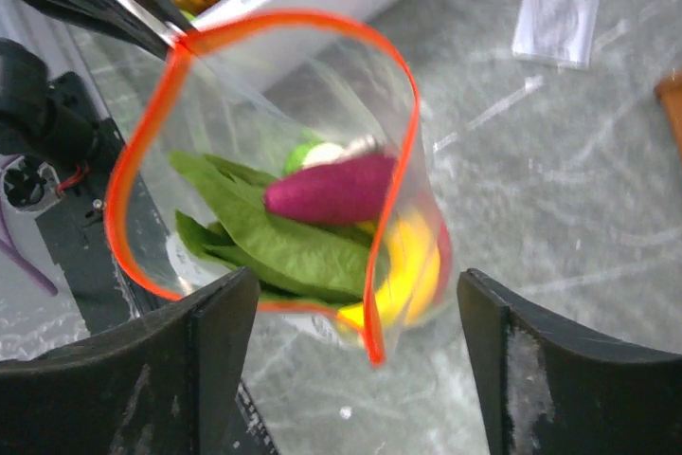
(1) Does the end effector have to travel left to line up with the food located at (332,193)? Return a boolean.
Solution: true
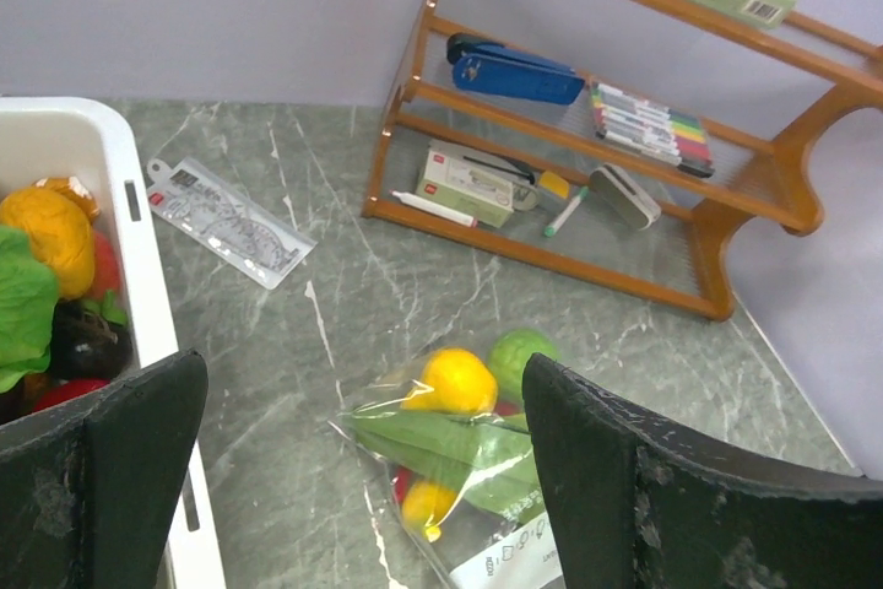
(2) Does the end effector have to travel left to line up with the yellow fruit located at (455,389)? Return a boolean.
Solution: false
